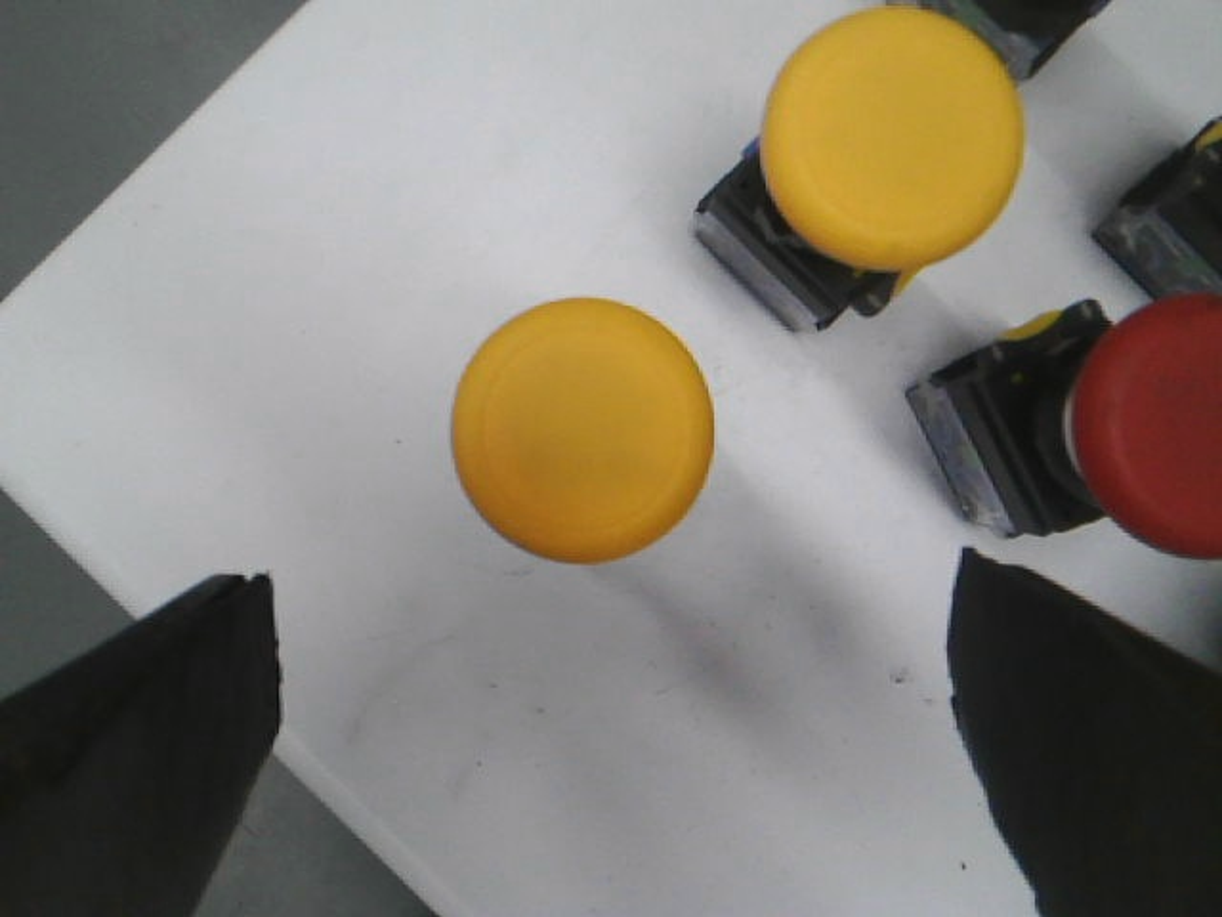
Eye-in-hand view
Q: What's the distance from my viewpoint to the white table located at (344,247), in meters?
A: 0.207 m.
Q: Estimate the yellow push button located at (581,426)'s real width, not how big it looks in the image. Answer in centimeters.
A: My estimate is 3.8 cm.
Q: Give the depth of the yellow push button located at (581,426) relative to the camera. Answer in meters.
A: Depth: 0.135 m.
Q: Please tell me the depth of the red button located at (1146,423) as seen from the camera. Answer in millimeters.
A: About 135 mm from the camera.
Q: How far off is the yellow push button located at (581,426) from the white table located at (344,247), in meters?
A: It comes to 0.098 m.
